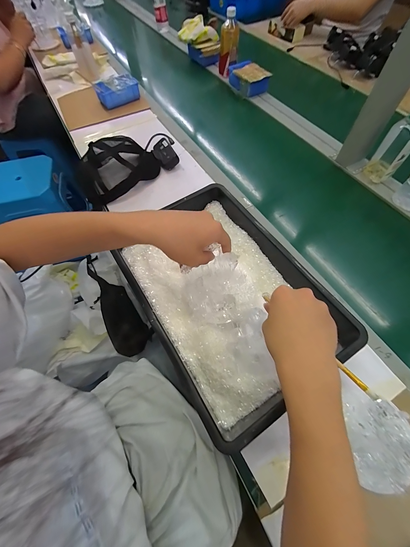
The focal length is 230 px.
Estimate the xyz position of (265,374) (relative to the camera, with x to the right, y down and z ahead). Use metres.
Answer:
(0.099, 0.167, 0.372)

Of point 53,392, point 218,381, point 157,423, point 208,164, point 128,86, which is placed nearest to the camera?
point 53,392

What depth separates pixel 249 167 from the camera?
113.3cm

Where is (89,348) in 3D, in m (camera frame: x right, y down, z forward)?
(-0.446, 0.289, 0.873)

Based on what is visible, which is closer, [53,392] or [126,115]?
[53,392]

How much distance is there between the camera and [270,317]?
278 millimetres

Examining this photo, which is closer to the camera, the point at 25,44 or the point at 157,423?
the point at 157,423

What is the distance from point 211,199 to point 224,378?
369mm

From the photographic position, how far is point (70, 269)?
1.30 meters

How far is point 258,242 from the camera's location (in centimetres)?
46.8

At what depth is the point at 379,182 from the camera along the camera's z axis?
619 millimetres

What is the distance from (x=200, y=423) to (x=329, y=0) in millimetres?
1633

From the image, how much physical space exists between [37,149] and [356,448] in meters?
1.70

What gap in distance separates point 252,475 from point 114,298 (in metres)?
0.66

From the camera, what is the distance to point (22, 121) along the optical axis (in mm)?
1137

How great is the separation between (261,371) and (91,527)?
27.3 cm

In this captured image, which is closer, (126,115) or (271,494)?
(271,494)

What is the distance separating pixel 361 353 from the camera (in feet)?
1.34

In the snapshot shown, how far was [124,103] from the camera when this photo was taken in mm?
839

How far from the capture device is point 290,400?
0.738 ft

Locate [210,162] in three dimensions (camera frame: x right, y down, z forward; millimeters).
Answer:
(17, -351, 716)

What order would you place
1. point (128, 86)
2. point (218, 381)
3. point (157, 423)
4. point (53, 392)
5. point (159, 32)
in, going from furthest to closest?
point (159, 32)
point (128, 86)
point (157, 423)
point (218, 381)
point (53, 392)

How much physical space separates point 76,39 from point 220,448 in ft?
4.31
